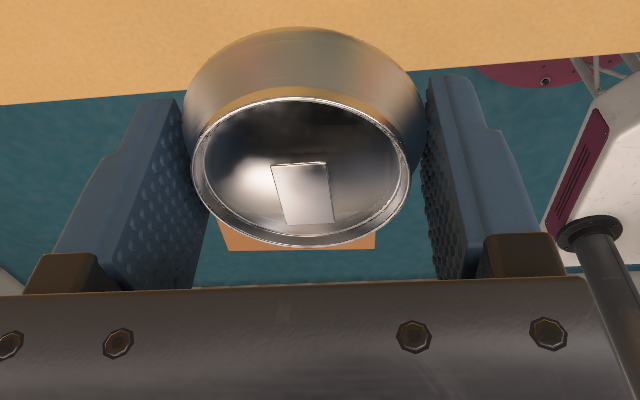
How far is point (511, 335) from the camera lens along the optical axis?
60 mm

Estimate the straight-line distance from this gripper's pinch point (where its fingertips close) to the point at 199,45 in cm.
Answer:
31.9

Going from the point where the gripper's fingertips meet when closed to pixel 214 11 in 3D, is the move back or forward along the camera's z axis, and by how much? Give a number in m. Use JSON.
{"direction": "forward", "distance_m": 0.250}

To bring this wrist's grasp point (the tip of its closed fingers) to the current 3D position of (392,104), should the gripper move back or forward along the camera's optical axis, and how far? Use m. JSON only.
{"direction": "back", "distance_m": 0.029}

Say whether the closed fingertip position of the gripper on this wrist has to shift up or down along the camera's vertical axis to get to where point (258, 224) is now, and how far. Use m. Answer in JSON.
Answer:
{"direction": "down", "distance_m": 0.024}

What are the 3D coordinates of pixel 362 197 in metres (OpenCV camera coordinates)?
(0.011, -0.001, 0.119)

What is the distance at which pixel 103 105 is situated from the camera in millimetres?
1388

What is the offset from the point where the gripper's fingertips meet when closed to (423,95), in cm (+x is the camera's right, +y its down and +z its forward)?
(31.2, -29.4, 119.8)

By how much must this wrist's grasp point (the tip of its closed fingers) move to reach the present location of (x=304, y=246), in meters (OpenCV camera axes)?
(-0.001, 0.031, 0.002)

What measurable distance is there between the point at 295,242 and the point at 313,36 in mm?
60

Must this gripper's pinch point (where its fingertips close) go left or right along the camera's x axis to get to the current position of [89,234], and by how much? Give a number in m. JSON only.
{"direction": "left", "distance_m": 0.043}

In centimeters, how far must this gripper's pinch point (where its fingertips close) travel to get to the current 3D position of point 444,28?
30.9

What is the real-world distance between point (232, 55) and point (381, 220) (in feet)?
0.188

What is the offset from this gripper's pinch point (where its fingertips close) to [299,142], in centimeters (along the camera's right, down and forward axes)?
(-0.1, 0.4, -2.6)

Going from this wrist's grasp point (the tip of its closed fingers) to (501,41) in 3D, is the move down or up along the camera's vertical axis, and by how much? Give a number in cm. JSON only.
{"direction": "up", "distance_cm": 12.3}

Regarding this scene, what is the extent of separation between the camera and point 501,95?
1322 millimetres

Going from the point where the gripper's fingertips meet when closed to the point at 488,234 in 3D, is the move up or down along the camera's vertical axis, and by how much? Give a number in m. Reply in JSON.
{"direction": "down", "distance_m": 0.023}

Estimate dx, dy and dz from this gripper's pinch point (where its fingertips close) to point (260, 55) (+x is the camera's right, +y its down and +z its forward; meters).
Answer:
(-0.009, -0.014, -0.033)

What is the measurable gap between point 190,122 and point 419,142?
0.188 feet

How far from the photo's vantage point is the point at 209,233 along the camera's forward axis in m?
1.890
